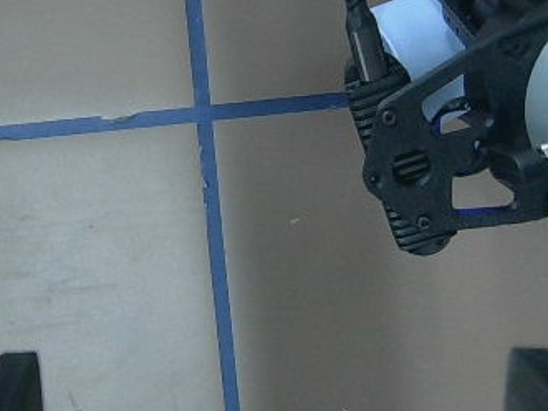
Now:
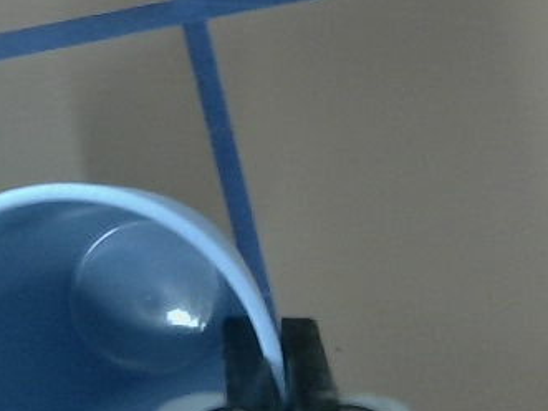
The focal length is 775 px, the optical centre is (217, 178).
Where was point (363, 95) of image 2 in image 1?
out of view
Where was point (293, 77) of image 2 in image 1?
out of view
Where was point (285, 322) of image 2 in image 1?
on the gripper
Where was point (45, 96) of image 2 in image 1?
out of view
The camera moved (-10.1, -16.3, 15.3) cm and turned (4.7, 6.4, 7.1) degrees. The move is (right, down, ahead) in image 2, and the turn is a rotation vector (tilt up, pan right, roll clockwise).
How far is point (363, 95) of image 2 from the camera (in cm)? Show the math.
Match in image 1: out of view, so can't triangulate
Estimated depth: about 31.5 cm
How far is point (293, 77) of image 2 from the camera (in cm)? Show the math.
Match in image 1: out of view, so can't triangulate
Estimated depth: about 31.0 cm
